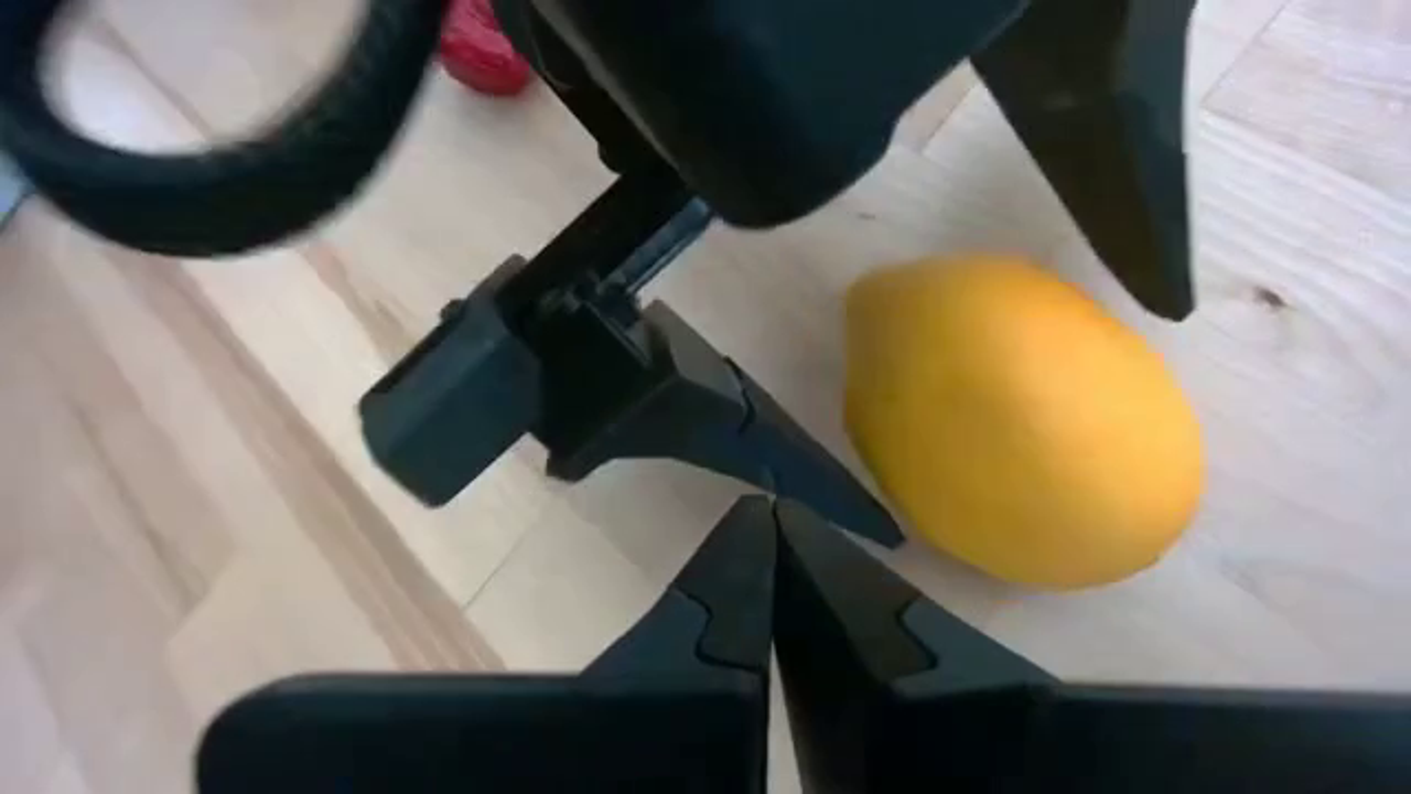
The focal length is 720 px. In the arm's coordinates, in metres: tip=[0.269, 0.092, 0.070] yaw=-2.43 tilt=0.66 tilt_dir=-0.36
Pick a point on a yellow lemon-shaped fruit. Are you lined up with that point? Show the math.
Yellow lemon-shaped fruit: at (1026, 431)
Spot straight below the gripper: (859, 533)
Offset right in the picture ≈ 0.038 m
Offset up in the picture ≈ 0.016 m
Picture right, in the arm's axes = (cos(yaw), sin(yaw)) = (cos(-2.43), sin(-2.43)) = (-0.757, -0.653)
Picture up, in the arm's axes = (-sin(yaw), cos(yaw)) = (0.653, -0.757)
Move = offset right × picture right + offset up × picture up = 0.038 × (-0.757, -0.653) + 0.016 × (0.653, -0.757) = (-0.018, -0.037) m
Goal = tip + move = (0.269, 0.092) + (-0.018, -0.037) = (0.251, 0.055) m
Length of the move = √((-0.018)² + (-0.037)²) = 0.041 m
Lined up (within 0.02 m)? 0.041 ≥ 0.02, so no
